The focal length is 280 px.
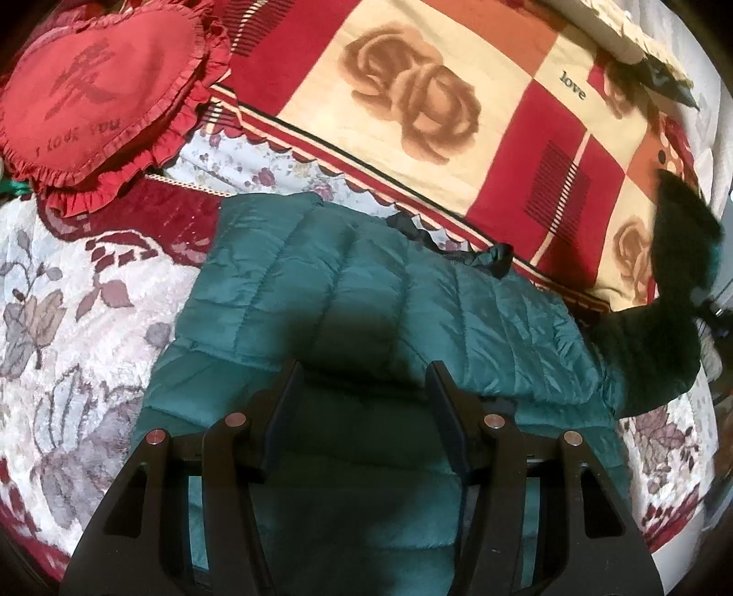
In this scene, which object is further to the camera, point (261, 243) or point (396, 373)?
point (261, 243)

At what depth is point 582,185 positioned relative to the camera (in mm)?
329

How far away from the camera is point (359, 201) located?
0.331 metres

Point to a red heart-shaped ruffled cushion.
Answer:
[101,96]

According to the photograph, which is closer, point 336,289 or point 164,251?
point 336,289

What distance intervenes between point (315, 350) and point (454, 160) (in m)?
0.296

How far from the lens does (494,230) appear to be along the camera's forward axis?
0.349 metres

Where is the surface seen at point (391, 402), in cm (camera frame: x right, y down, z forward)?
(1.7, 6.3, 16.7)

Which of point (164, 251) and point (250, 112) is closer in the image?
point (164, 251)

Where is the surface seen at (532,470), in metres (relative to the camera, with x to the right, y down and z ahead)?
(0.052, 0.052, 0.064)

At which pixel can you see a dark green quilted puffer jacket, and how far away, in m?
[366,293], 0.192 m

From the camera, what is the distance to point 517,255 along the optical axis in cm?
36.6

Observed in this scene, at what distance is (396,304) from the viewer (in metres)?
0.193

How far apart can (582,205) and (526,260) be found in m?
0.152

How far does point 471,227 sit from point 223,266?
0.303 meters

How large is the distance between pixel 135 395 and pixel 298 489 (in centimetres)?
12.7

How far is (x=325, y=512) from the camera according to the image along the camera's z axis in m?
0.113

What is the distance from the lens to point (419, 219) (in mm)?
344

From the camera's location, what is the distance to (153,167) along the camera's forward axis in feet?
0.903

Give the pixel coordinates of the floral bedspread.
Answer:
(68, 298)
